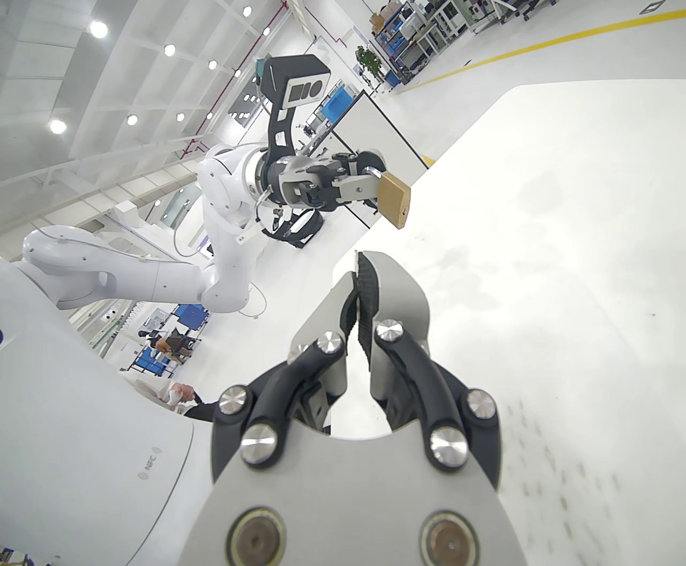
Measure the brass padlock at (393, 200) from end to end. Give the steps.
Actual size ≈ 4.2 cm
Opposite edges: (391, 222), (396, 177)
Size in the image = √((396 − 391)² + (222 − 177)²) = 45 px
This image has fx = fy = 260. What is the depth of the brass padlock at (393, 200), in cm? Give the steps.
Depth = focal length × actual size ÷ size in the image = 260 × 4.2 ÷ 45 = 24.3 cm
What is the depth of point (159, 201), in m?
5.851
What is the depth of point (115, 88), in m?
3.619
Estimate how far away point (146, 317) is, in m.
5.137
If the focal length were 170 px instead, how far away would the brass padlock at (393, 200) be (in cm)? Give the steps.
Depth = focal length × actual size ÷ size in the image = 170 × 4.2 ÷ 45 = 15.9 cm
